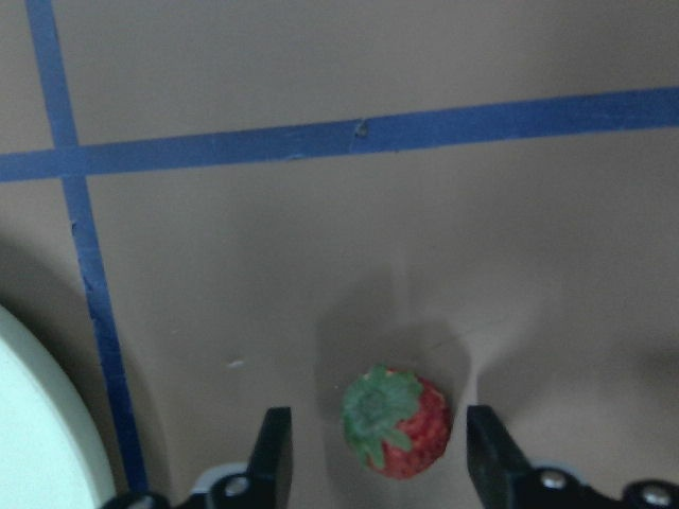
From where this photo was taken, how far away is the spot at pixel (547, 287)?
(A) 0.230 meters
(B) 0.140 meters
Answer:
(B) 0.140 meters
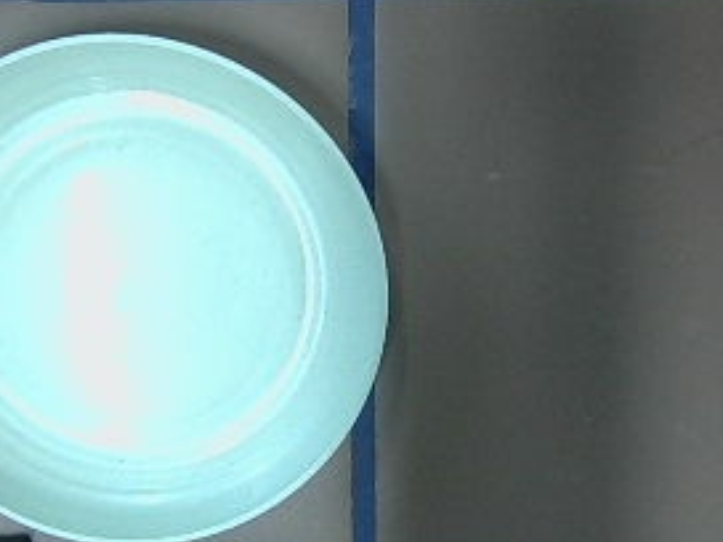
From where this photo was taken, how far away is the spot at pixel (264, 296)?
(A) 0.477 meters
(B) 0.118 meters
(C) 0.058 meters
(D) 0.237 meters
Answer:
(A) 0.477 meters
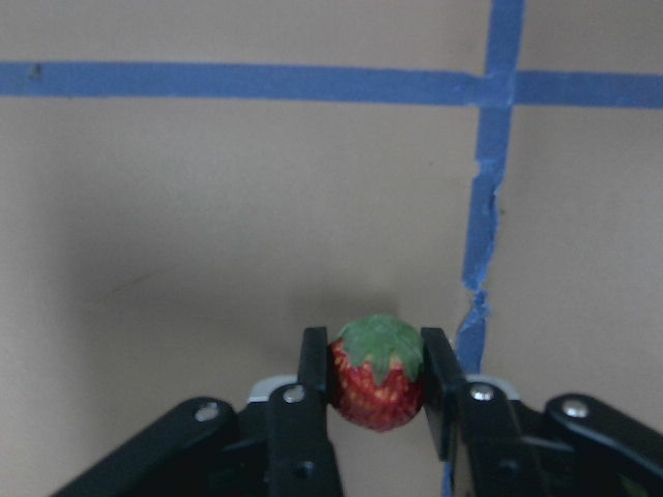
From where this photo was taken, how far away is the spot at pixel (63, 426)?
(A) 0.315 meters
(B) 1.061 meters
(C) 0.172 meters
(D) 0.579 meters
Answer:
(C) 0.172 meters
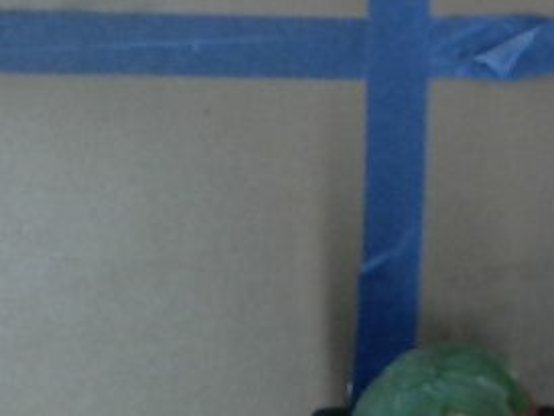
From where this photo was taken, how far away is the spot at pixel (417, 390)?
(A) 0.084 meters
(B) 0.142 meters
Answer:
(B) 0.142 meters
